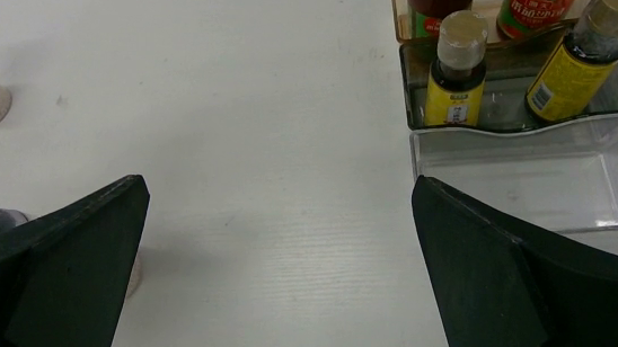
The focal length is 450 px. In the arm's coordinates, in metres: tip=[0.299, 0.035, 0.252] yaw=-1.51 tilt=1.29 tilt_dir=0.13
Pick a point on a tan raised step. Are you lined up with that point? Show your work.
Tan raised step: pixel (400, 1)
Spot straight below the gripper: (356, 266)
Offset right in the picture ≈ 0.061 m
Offset up in the picture ≈ 0.212 m
Picture right, in the arm's axes = (cos(yaw), sin(yaw)) = (cos(-1.51), sin(-1.51)) = (0.061, -0.998)
Picture up, in the arm's axes = (-sin(yaw), cos(yaw)) = (0.998, 0.061)
Move = offset right × picture right + offset up × picture up = 0.061 × (0.061, -0.998) + 0.212 × (0.998, 0.061) = (0.215, -0.048) m
New position = tip + move = (0.299, 0.035) + (0.215, -0.048) = (0.514, -0.013) m
Length of the move = √(0.215² + (-0.048)²) = 0.220 m
Lined up (within 0.02 m)? 0.220 ≥ 0.02, so no
